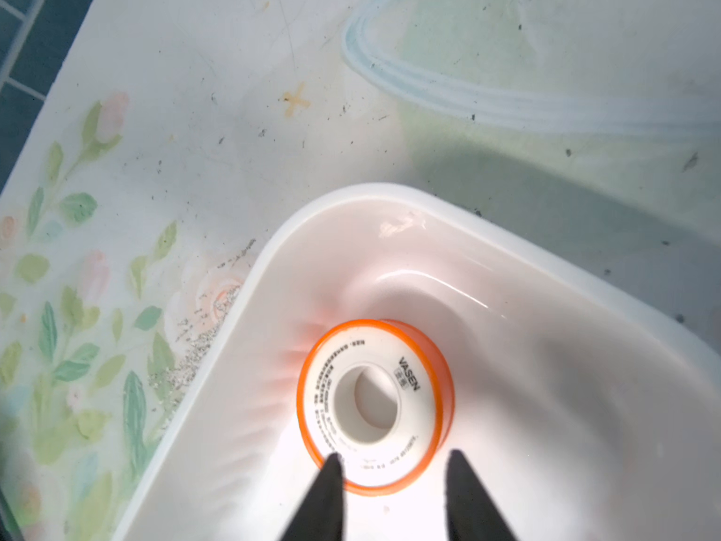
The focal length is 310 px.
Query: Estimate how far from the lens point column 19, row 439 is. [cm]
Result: The estimated depth of point column 19, row 439 from the camera is 29 centimetres.
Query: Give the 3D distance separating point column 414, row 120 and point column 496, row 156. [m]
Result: The segment joining point column 414, row 120 and point column 496, row 156 has a length of 0.05 metres.
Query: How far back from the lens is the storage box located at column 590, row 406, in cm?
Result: The storage box located at column 590, row 406 lies at roughly 12 centimetres from the camera.
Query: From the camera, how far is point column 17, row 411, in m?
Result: The camera sees point column 17, row 411 at a depth of 0.30 metres.
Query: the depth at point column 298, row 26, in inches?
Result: Point column 298, row 26 lies at roughly 9 inches from the camera.
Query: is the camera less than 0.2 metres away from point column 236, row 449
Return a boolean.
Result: True
